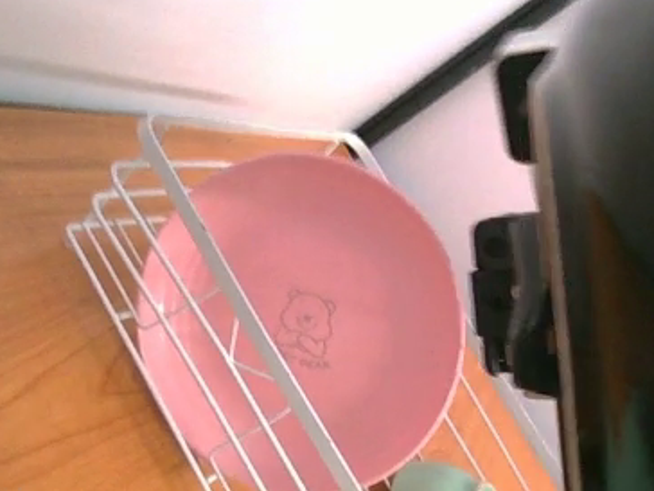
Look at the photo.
Quick one: point (35, 148) or point (484, 2), which is farther out from the camera? Return JSON.
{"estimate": "point (484, 2)"}
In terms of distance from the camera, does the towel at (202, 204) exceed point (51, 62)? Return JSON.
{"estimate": null}
Tell me the distance between point (489, 475) and point (291, 6). Report lengths in inches. Return JSON.
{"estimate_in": 20.4}
Estimate the distance between the camera and the upright pink plate at (311, 317). Report lengths in inches. Return JSON.
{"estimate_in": 16.7}
